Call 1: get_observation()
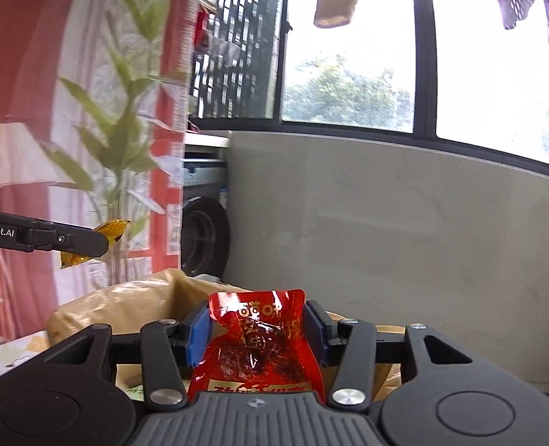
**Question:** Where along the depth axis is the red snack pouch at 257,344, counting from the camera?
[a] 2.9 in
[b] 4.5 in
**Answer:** [b] 4.5 in

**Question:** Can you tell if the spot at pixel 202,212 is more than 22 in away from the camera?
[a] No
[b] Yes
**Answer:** [b] Yes

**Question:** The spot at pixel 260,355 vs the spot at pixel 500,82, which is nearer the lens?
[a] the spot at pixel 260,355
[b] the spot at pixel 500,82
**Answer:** [a] the spot at pixel 260,355

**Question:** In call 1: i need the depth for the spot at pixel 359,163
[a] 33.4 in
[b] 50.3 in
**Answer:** [b] 50.3 in

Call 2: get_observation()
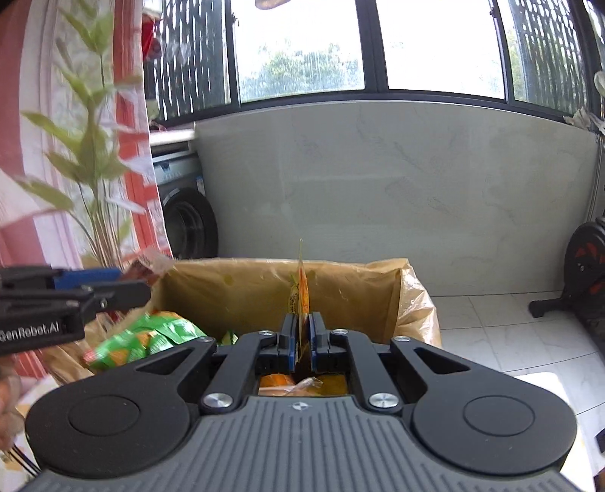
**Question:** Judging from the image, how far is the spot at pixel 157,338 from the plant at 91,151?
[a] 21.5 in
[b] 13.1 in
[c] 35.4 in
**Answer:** [a] 21.5 in

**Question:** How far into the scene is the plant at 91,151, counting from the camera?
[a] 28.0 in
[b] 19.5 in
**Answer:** [b] 19.5 in

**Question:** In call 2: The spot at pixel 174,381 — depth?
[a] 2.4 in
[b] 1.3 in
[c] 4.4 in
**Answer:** [a] 2.4 in

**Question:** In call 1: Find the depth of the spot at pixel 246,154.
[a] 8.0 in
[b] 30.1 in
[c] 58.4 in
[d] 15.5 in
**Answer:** [c] 58.4 in

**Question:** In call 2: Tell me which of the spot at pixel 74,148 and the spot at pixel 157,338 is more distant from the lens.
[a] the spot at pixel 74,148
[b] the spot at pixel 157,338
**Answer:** [a] the spot at pixel 74,148

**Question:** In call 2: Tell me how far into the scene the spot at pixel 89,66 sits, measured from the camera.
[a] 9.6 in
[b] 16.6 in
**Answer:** [b] 16.6 in

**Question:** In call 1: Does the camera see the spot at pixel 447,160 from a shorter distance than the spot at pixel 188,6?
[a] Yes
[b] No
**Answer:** [b] No

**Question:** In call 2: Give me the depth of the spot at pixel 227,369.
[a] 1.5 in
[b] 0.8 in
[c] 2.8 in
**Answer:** [c] 2.8 in

